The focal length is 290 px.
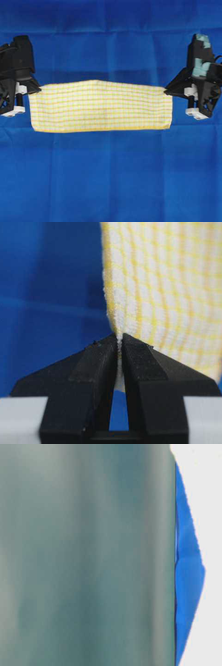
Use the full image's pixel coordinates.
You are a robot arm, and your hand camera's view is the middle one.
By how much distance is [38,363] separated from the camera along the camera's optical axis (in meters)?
0.25

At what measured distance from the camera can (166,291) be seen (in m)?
0.23

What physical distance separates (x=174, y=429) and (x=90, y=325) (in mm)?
189

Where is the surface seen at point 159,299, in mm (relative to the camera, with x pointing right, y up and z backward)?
(37, 25, -224)

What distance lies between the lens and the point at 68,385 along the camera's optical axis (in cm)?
8.5

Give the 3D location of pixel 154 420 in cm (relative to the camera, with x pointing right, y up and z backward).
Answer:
(1.0, -2.1, -7.0)

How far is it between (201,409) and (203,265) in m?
0.20

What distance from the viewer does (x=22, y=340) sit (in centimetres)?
24.8

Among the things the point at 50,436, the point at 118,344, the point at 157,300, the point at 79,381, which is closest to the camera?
the point at 50,436

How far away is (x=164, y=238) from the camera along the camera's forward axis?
0.773 feet

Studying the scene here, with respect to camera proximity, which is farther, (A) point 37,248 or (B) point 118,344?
(A) point 37,248

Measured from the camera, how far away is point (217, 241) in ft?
0.79

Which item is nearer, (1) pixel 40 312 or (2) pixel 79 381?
(2) pixel 79 381

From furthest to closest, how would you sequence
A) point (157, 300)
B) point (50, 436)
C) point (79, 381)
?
point (157, 300)
point (79, 381)
point (50, 436)

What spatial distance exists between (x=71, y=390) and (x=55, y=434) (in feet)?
0.06

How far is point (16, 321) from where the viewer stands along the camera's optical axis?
9.75 inches

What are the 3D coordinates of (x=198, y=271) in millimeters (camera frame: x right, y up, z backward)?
(72, 51, -242)

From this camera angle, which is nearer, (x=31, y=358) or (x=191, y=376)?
(x=191, y=376)

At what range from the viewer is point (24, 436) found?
0.214ft

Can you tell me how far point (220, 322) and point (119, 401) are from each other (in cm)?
10.8

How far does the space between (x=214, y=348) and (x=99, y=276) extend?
11.3 centimetres

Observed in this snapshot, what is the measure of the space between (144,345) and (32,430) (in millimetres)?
75

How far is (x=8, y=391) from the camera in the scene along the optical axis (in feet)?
0.81
